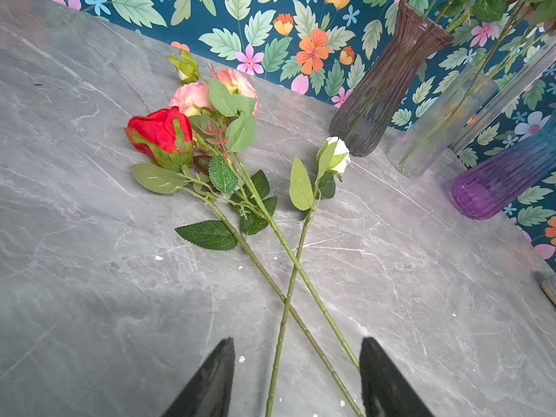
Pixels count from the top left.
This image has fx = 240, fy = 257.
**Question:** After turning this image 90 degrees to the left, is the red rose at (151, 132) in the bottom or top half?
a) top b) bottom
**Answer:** b

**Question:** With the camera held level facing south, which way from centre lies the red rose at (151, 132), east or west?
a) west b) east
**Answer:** b

